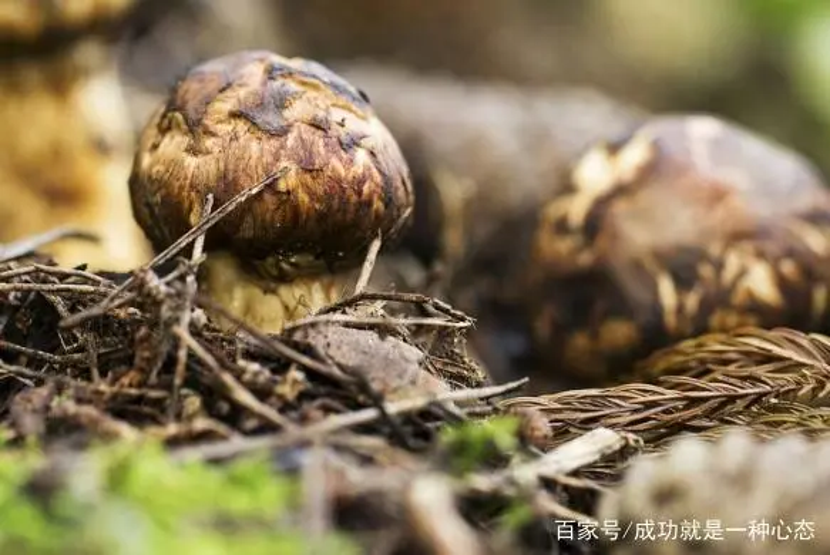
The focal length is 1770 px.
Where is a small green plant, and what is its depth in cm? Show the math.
Location: (480, 443)
Endpoints: (446, 453), (517, 431)
Apparent size = sqrt((517 - 446)**2 + (453 - 431)**2) = 74 px
Actual size ~ 1.2 cm
Distance from the camera = focal length * actual size / apparent size = 1770 * 1.2 / 74 = 28.7 cm
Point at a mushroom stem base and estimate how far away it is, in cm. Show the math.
Location: (268, 293)
Endpoints: (201, 286), (339, 299)
Apparent size = sqrt((339 - 201)**2 + (299 - 286)**2) = 139 px
Actual size ~ 2.7 cm
Distance from the camera = focal length * actual size / apparent size = 1770 * 2.7 / 139 = 34.4 cm
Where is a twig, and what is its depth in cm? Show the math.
Location: (339, 421)
Endpoints: (180, 458), (524, 382)
Apparent size = sqrt((524 - 180)**2 + (458 - 382)**2) = 352 px
Actual size ~ 5.2 cm
Distance from the camera = focal length * actual size / apparent size = 1770 * 5.2 / 352 = 26.1 cm
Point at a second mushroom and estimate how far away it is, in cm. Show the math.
Location: (292, 211)
Endpoints: (172, 88), (358, 262)
Apparent size = sqrt((358 - 172)**2 + (262 - 88)**2) = 255 px
Actual size ~ 4.8 cm
Distance from the camera = focal length * actual size / apparent size = 1770 * 4.8 / 255 = 33.3 cm
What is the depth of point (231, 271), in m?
0.347
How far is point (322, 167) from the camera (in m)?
0.328
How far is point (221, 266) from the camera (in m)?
0.347
